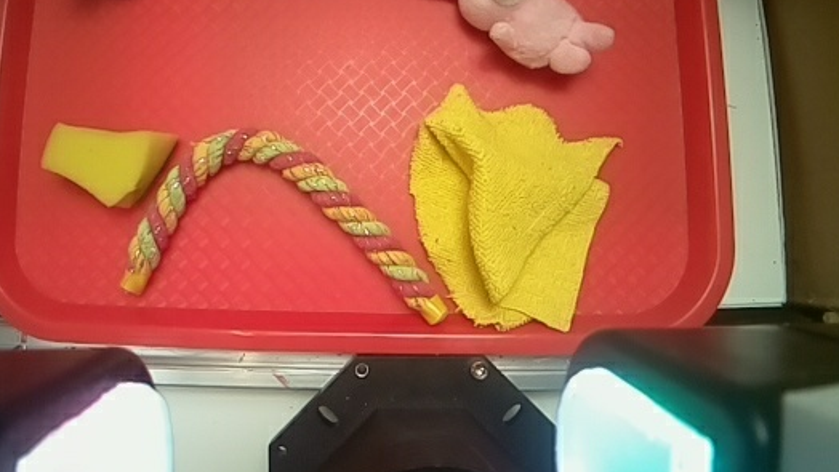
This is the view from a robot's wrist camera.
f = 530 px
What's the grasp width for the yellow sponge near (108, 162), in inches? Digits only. 1.6
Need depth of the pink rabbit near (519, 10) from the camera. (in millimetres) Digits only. 286
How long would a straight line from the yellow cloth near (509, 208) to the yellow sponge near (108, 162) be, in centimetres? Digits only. 21.6
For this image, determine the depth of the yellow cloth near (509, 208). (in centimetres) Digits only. 28.1
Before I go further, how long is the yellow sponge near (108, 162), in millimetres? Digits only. 64
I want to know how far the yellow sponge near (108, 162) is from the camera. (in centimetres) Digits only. 27.9
